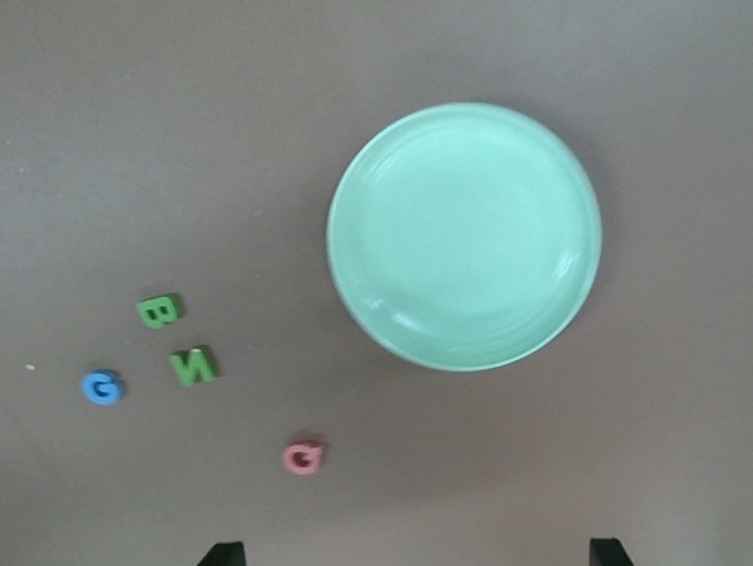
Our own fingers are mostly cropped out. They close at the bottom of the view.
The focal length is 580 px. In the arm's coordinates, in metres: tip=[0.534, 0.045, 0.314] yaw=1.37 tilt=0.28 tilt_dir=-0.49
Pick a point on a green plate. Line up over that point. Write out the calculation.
Green plate: pixel (464, 237)
Where the gripper would land: (470, 264)
Offset right in the image ≈ -0.004 m
Offset up in the image ≈ 0.021 m
Image right, in the arm's axes = (cos(yaw), sin(yaw)) = (cos(1.37), sin(1.37)) = (0.199, 0.980)
Image up, in the arm's axes = (-sin(yaw), cos(yaw)) = (-0.980, 0.199)
Move = offset right * image right + offset up * image up = -0.004 * (0.199, 0.980) + 0.021 * (-0.980, 0.199) = (-0.021, 0.000) m
New position = tip + move = (0.534, 0.045) + (-0.021, 0.000) = (0.513, 0.045) m
Length of the move = sqrt((-0.021)^2 + 0.000^2) = 0.021 m
Lined up already (within 0.02 m)? 0.021 >= 0.02, so no
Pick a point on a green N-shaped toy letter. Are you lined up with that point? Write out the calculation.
Green N-shaped toy letter: pixel (194, 365)
Where the gripper would land: (470, 264)
Offset right in the image ≈ -0.238 m
Offset up in the image ≈ -0.089 m
Image right, in the arm's axes = (cos(yaw), sin(yaw)) = (cos(1.37), sin(1.37)) = (0.199, 0.980)
Image up, in the arm's axes = (-sin(yaw), cos(yaw)) = (-0.980, 0.199)
Move = offset right * image right + offset up * image up = -0.238 * (0.199, 0.980) + (-0.089) * (-0.980, 0.199) = (0.040, -0.251) m
New position = tip + move = (0.534, 0.045) + (0.040, -0.251) = (0.574, -0.206) m
Length of the move = sqrt(0.040^2 + (-0.251)^2) = 0.254 m
Lined up (within 0.02 m)? 0.254 >= 0.02, so no
